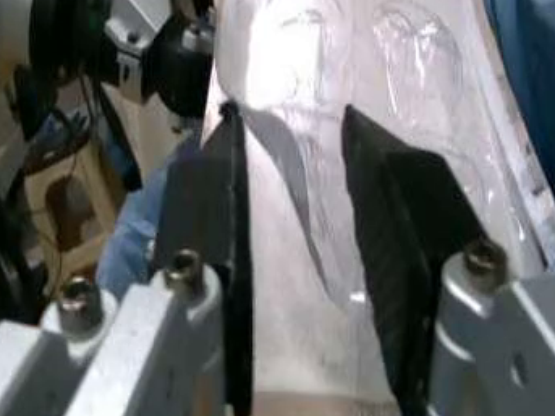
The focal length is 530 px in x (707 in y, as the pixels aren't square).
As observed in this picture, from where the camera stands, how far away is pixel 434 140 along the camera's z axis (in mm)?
167

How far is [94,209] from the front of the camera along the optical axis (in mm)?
2116

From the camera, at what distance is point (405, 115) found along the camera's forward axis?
0.17 meters

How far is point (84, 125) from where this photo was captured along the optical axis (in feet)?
6.79

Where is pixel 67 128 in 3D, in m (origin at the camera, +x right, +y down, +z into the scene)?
(-0.861, -0.242, 2.070)

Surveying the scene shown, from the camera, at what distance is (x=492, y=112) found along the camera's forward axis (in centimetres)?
17.5

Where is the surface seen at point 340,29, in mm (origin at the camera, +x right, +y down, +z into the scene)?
(21, -46, 181)

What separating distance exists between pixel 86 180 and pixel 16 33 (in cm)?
192.6

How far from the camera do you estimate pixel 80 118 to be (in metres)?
2.09

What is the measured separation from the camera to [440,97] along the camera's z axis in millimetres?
175

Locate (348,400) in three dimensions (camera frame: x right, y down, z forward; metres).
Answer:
(0.018, 0.037, 0.142)

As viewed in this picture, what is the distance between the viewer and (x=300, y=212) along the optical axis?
15.2 centimetres

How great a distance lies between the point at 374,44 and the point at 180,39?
0.346 feet

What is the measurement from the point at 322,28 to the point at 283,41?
0.046 ft

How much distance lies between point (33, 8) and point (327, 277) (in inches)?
7.45

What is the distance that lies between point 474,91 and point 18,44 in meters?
0.21

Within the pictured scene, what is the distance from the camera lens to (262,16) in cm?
18.5
